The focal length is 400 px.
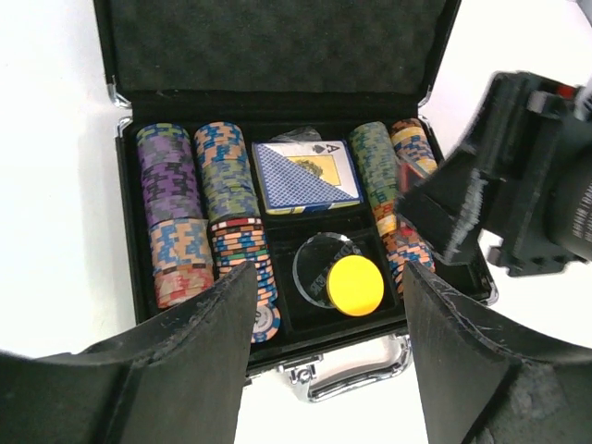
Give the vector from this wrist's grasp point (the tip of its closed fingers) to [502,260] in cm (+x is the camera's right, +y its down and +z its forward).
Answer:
(9.3, 0.1, 4.5)

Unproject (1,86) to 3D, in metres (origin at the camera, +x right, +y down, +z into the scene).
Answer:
(-0.233, -0.108, 0.338)

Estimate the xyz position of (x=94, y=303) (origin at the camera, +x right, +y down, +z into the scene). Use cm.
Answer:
(-14.2, 5.8, 29.6)

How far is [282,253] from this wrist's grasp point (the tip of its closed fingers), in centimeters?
18.6

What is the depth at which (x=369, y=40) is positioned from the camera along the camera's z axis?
0.36 metres

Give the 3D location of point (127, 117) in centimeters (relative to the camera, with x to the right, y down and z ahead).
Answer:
(-12.8, -8.0, 31.7)

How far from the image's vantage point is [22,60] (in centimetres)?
35.2

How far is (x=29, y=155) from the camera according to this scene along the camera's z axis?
0.32m

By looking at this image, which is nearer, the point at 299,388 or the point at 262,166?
the point at 299,388

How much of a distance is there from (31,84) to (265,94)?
18.9cm

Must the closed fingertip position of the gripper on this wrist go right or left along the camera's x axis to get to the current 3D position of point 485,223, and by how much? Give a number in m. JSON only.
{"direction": "right", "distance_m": 0.089}

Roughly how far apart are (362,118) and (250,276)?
28.7cm

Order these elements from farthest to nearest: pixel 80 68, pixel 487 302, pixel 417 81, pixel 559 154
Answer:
pixel 417 81 > pixel 80 68 > pixel 487 302 > pixel 559 154

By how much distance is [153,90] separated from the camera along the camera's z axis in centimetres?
32.8

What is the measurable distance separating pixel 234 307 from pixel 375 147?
0.934ft

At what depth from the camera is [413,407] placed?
12.88 inches

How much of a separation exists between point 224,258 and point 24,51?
0.826 feet

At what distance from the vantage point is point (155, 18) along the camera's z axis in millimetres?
297

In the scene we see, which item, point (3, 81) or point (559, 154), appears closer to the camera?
point (559, 154)

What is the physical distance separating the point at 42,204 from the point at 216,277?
0.14 m

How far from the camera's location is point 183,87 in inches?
13.16

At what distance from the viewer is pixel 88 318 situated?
291mm

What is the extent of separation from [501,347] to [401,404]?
294mm

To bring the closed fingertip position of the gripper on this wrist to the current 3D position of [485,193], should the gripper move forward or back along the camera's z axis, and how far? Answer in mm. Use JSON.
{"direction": "forward", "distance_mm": 48}

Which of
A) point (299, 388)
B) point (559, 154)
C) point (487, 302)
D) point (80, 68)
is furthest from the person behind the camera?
point (80, 68)

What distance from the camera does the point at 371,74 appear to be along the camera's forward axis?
0.38 m
